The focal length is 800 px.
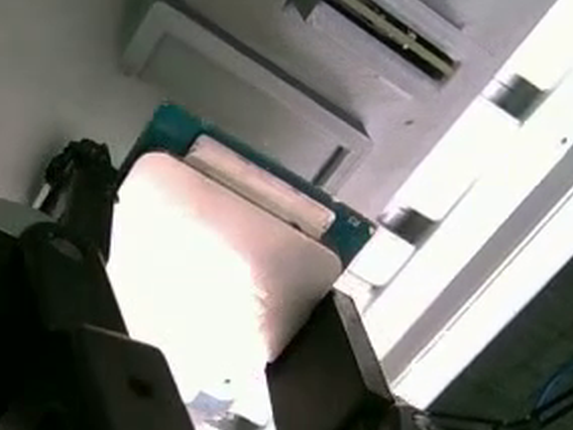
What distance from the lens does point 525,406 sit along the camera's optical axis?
131.6cm

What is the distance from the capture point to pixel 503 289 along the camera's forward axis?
0.228 m

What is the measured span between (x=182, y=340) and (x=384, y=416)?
4.3cm

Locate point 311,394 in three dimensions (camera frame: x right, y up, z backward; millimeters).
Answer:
(5, -32, -144)

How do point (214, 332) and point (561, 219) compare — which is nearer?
point (214, 332)

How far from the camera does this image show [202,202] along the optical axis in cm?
14.0

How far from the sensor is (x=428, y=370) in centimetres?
23.8

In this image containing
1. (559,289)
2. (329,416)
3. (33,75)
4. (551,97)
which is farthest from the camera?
(559,289)

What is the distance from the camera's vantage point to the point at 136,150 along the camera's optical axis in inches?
5.44

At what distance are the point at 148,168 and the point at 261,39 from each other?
62 mm

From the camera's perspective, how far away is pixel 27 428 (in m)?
0.088

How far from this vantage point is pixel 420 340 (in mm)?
235

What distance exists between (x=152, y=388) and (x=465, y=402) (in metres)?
1.280

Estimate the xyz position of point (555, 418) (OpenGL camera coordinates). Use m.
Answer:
(0.372, -0.286, -1.161)

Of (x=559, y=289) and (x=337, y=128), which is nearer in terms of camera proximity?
(x=337, y=128)

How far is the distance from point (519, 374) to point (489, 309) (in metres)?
1.121

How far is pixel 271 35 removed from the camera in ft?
0.613

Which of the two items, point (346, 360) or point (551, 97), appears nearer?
point (346, 360)

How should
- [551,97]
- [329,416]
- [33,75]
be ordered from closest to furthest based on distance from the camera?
1. [329,416]
2. [33,75]
3. [551,97]

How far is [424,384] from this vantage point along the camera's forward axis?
240 mm

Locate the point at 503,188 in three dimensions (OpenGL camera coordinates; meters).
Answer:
(0.054, 0.006, -0.217)

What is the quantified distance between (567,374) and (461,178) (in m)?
1.166

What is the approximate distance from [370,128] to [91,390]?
0.423ft
